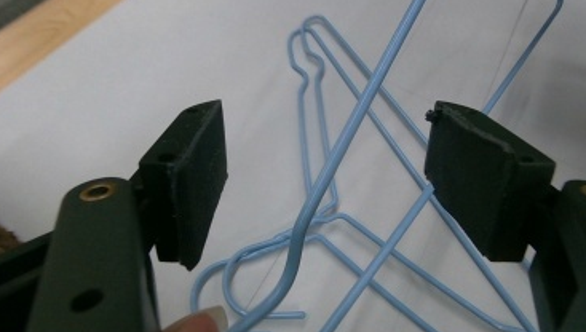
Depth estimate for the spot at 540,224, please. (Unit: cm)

7.6 cm

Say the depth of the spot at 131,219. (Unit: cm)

6.9 cm

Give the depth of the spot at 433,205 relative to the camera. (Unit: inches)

10.7 in

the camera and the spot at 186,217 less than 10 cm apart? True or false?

true

